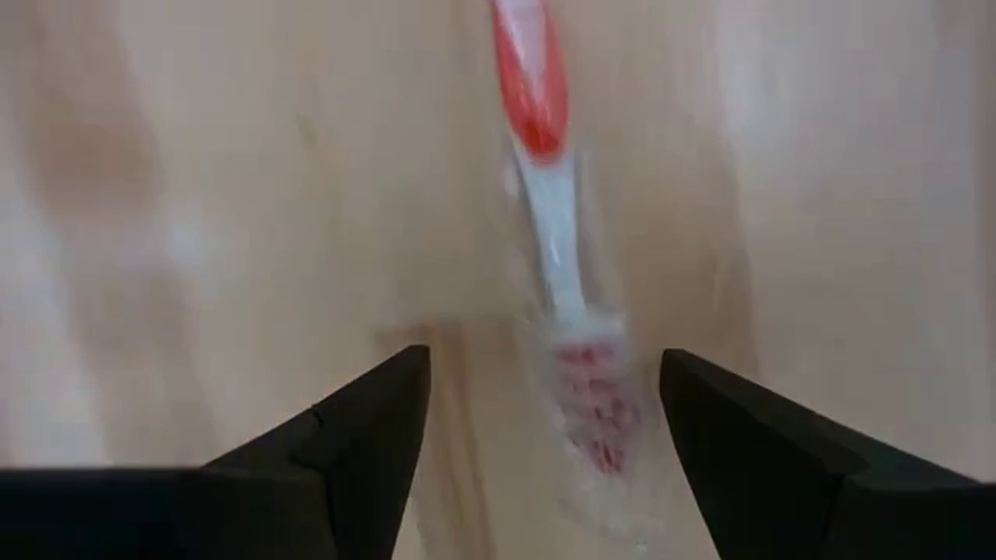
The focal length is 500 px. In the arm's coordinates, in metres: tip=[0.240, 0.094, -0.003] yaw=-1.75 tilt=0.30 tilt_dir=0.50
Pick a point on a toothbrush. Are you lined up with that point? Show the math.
Toothbrush: pixel (596, 397)
Going straight down, the gripper lands at: (551, 356)
Gap right in the picture: about 0.011 m
Gap up in the picture: about -0.009 m
Picture right, in the arm's axes = (cos(yaw), sin(yaw)) = (cos(-1.75), sin(-1.75)) = (-0.178, -0.984)
Picture up, in the arm's axes = (-sin(yaw), cos(yaw)) = (0.984, -0.178)
Move = gap right * picture right + gap up * picture up = 0.011 * (-0.178, -0.984) + (-0.009) * (0.984, -0.178) = (-0.011, -0.009) m
Target = tip + move = (0.240, 0.094) + (-0.011, -0.009) = (0.229, 0.085) m
Distance to move = sqrt((-0.011)^2 + (-0.009)^2) = 0.014 m
Lined up (within 0.02 m)? 0.014 < 0.02, so yes
